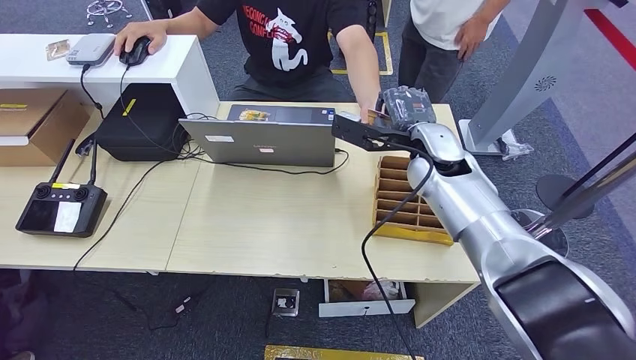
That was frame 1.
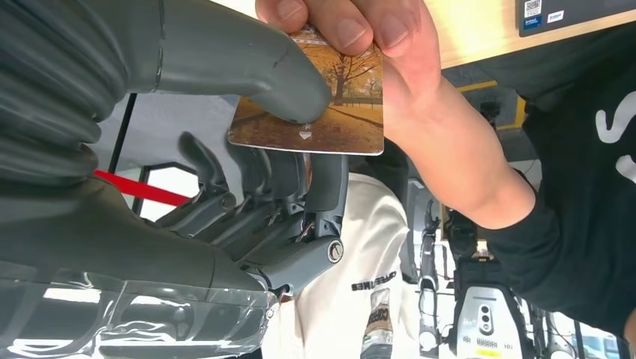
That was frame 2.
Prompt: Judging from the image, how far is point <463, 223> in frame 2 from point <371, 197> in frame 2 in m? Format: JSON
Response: {"answer_m": 0.92}

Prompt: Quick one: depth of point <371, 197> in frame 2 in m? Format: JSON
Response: {"answer_m": 0.80}

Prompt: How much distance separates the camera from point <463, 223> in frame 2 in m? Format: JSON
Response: {"answer_m": 1.51}

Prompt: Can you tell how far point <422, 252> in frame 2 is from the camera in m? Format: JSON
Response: {"answer_m": 1.51}

